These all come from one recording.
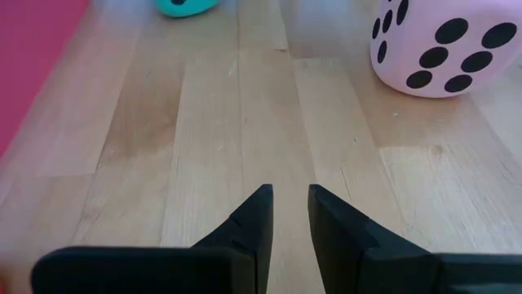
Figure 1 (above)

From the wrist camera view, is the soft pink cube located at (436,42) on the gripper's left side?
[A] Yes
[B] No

B

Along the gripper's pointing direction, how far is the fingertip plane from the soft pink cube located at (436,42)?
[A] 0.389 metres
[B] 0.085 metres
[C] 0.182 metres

B

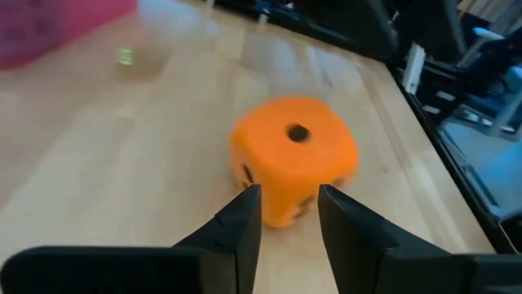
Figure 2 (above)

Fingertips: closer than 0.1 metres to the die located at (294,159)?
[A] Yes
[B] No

A

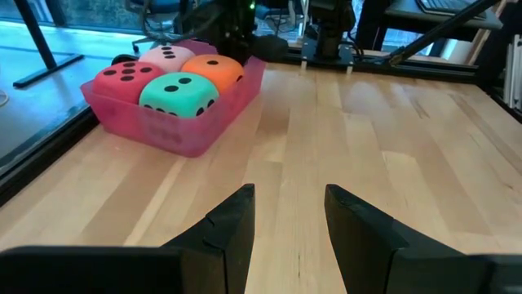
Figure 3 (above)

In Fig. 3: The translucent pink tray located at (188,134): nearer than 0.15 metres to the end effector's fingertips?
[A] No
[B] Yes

A

